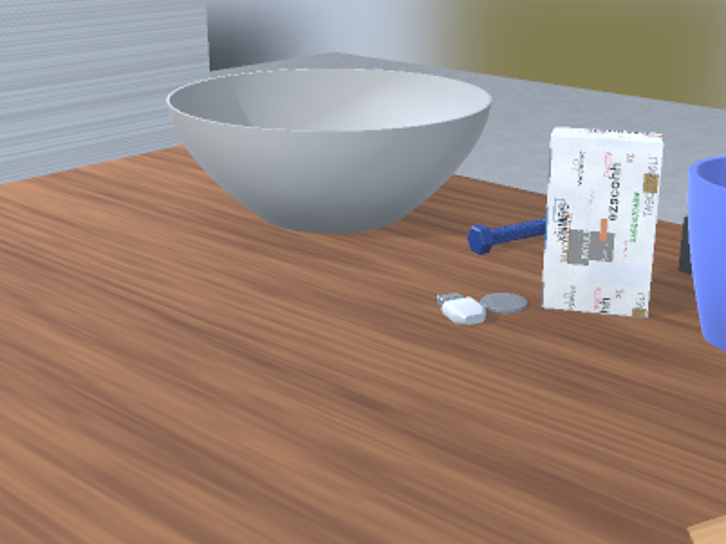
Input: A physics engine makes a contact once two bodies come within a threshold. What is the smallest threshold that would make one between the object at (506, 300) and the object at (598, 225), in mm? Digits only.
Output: 8
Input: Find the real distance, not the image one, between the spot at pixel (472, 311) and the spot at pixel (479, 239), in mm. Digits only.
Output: 105
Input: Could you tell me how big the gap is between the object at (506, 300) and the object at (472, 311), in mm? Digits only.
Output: 6
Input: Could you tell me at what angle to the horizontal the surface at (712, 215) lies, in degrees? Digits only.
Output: 84
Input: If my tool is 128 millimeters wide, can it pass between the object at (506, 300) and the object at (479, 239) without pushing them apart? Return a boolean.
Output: False
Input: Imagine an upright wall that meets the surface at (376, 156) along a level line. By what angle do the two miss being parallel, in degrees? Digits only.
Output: 21
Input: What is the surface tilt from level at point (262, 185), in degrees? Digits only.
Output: 54
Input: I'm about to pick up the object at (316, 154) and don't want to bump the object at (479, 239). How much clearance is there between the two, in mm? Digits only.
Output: 39
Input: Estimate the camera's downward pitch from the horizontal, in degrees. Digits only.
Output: 21
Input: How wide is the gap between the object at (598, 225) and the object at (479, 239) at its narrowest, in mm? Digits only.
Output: 68
